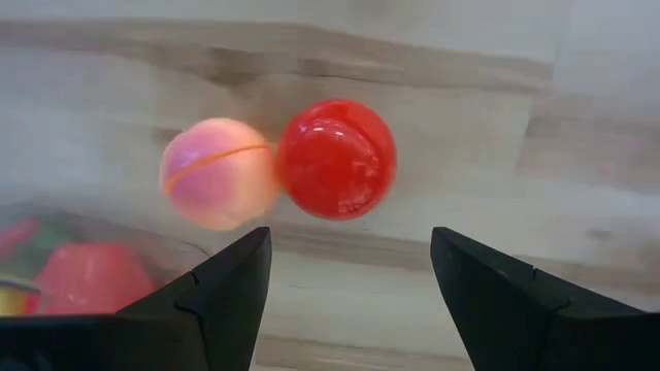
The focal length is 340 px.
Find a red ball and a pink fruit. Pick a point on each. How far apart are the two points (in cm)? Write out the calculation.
Red ball: at (337, 148), depth ≈ 13.7 cm
Pink fruit: at (219, 180), depth ≈ 14.1 cm
Gap in the image plane ≈ 5.1 cm
Depth gap = 14.1 - 13.7 = 0.4 cm
Total distance = sqrt(gap in the image plane^2 + depth gap^2) = sqrt(5.1^2 + 0.4^2) = 5.1 cm
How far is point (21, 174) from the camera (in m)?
0.194
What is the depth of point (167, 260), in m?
0.201
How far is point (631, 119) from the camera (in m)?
0.165
